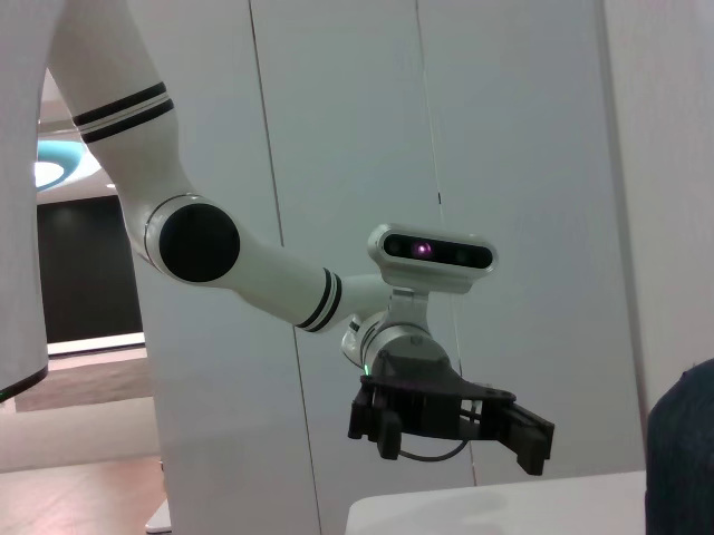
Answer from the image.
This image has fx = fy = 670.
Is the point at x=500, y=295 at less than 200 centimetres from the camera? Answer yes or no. Yes
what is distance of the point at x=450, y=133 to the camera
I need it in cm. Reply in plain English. The point at x=450, y=133 has a depth from the camera of 148.0 centimetres.
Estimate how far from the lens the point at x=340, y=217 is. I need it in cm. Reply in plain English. The range from the camera to the point at x=340, y=217 is 153.2 centimetres.
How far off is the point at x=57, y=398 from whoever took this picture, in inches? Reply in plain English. The point at x=57, y=398 is at a depth of 188.2 inches.
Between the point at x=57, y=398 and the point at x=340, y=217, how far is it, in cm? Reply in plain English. The distance of the point at x=340, y=217 from the point at x=57, y=398 is about 399.9 centimetres.
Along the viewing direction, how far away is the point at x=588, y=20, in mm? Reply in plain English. Along the camera's viewing axis, the point at x=588, y=20 is 1412 millimetres out.
